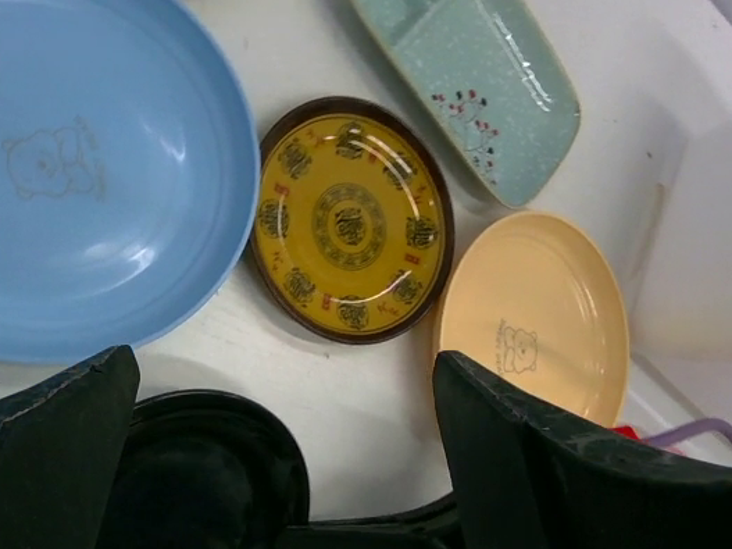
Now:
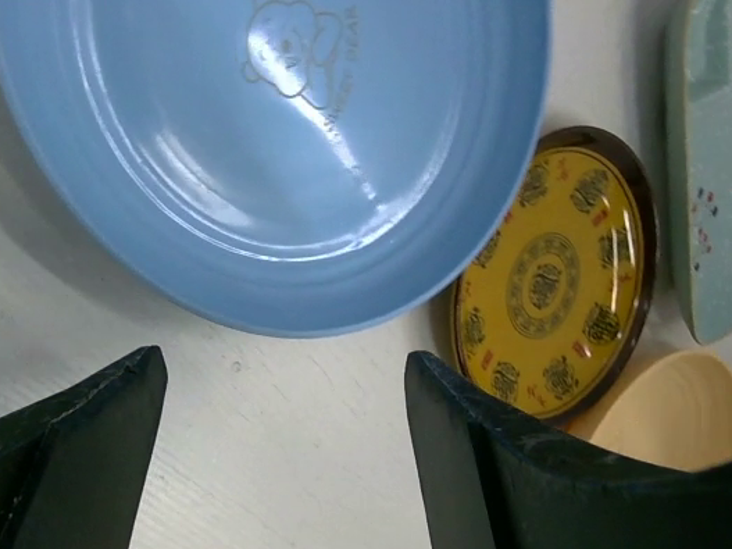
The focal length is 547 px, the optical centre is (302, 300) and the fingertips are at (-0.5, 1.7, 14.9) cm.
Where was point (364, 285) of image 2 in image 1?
[179, 292]
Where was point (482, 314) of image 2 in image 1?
[304, 270]
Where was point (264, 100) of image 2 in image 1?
[42, 206]
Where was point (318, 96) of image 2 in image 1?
[83, 184]
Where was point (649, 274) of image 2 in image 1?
[438, 178]
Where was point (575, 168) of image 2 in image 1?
[327, 131]
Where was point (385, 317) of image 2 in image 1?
[196, 307]
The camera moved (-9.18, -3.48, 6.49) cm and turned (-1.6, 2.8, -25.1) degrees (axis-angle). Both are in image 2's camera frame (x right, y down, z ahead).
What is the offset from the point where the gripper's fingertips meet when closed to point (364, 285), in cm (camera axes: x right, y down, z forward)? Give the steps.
In image 1: (179, 292)
Lens distortion: small
Without the rotation = (179, 292) rotated by (1.6, -2.8, 25.1) degrees = (170, 219)
Shift in x = 170 - 364 = -194 px
Pixels from centre = 170 - 302 = -132 px
Depth = (focal length * move right - pixels from centre * move ahead) / shift = (547 * (-9.18) - (-132) * 6.49) / (-194) = (-5021.46 - (-856.68)) / (-194) = -4164.78 / (-194) = 21.5 cm
Right of the camera = (x - centre x) * depth / focal length = (364 - 302) * 21.5 / 547 = 2.4 cm
Down from the camera = (y - centre y) * depth / focal length = (285 - 300) * 21.5 / 547 = -0.6 cm
From the fingertips = (right, down, depth) - fingertips = (2.4, -0.6, 21.5) - (-0.5, 1.7, 14.9) = (2.9, -2.3, 6.6) cm
Would the fingertips close on that exact spot? no
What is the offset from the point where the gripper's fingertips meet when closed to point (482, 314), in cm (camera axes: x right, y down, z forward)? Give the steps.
In image 1: (304, 270)
Lens distortion: small
Without the rotation = (304, 270) rotated by (1.6, -2.8, 25.1) degrees = (294, 253)
Shift in x = 294 - 482 = -188 px
Pixels from centre = 294 - 302 = -8 px
Depth = (focal length * move right - pixels from centre * move ahead) / shift = (547 * (-9.18) - (-8) * 6.49) / (-188) = (-5021.46 - (-51.92)) / (-188) = -4969.54 / (-188) = 26.4 cm
Right of the camera = (x - centre x) * depth / focal length = (482 - 302) * 26.4 / 547 = 8.7 cm
Down from the camera = (y - centre y) * depth / focal length = (314 - 300) * 26.4 / 547 = 0.7 cm
From the fingertips = (right, down, depth) - fingertips = (8.7, 0.7, 26.4) - (-0.5, 1.7, 14.9) = (9.2, -1.0, 11.5) cm
Would the fingertips close on that exact spot? no
